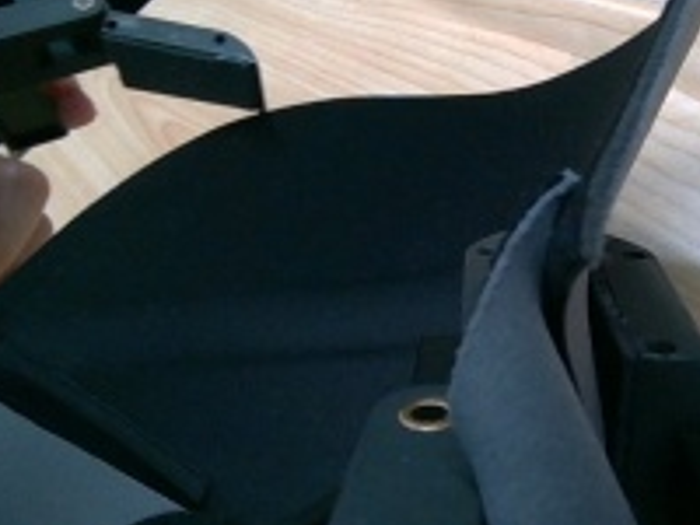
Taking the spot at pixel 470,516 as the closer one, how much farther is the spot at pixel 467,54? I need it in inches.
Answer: 9.6
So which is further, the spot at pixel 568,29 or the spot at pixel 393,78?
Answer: spot at pixel 393,78
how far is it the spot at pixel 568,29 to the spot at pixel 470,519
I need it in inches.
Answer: 10.0
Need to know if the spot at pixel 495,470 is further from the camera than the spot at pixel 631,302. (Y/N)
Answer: N
